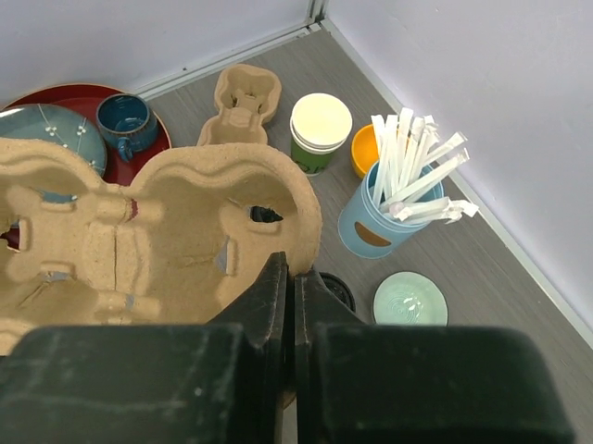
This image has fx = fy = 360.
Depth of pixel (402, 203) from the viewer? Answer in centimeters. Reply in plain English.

Close to 48.9cm.

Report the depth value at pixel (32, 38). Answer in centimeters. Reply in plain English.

Its depth is about 52.0cm.

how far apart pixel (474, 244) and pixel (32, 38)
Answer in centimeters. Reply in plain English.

Close to 76.2cm.

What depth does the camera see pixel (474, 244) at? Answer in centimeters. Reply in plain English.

It's roughly 62.5cm from the lens.

